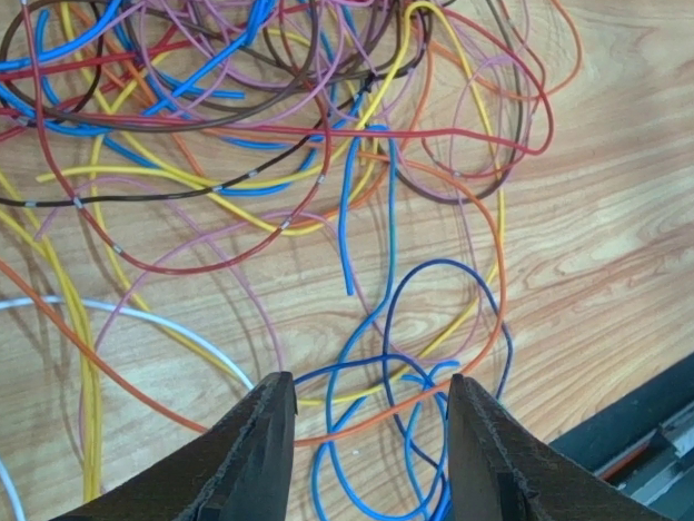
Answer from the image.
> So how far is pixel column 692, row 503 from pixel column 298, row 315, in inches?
10.9
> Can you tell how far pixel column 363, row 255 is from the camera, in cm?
27.5
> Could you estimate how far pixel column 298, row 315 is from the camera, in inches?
10.1
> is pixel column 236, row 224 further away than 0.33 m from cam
nope
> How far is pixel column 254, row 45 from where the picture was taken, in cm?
25.5
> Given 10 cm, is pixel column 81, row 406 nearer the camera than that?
nope
